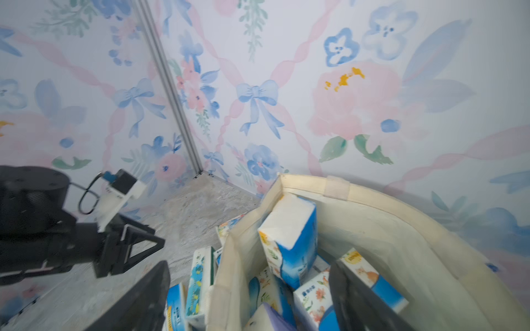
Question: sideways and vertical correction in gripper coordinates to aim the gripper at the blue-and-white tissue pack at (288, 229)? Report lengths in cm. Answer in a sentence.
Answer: It's 5.3 cm right and 12.8 cm down in the gripper's frame.

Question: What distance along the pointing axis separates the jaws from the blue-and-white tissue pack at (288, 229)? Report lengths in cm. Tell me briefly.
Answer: Approximately 15.9 cm.

